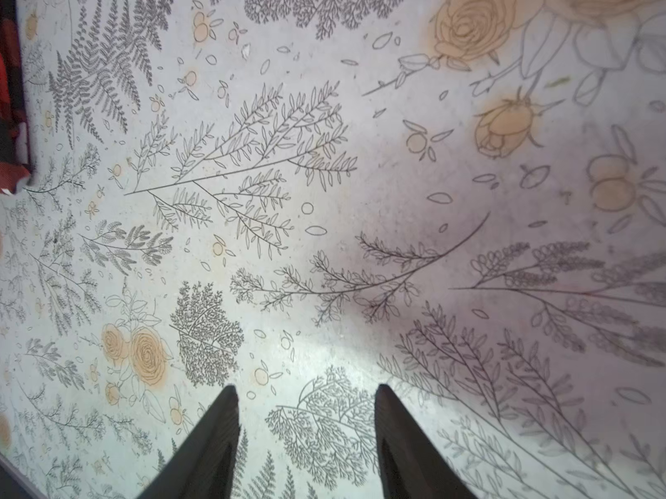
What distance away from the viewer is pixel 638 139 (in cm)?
9.7

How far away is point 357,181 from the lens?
0.421ft

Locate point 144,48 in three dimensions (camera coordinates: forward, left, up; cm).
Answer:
(17.2, 12.5, 12.5)

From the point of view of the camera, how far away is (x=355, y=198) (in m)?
0.13

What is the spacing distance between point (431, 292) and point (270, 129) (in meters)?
0.11

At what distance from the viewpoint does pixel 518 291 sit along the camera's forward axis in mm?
110

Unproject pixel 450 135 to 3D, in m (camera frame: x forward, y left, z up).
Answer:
(0.114, -0.045, 0.042)

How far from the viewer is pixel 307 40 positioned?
13.2 centimetres

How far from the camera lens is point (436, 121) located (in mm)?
116

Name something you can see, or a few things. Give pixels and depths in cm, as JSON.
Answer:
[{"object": "printed table", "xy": [301, 216], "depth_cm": 14.0}]

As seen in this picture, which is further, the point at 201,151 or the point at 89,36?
the point at 89,36

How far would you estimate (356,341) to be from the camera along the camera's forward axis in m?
0.13

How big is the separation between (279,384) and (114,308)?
0.15m

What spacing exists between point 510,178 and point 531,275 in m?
0.03

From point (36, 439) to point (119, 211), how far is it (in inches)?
10.40

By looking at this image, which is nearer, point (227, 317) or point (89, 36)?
point (227, 317)

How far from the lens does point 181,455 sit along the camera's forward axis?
0.06 metres

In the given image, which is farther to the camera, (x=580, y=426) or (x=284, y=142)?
(x=284, y=142)
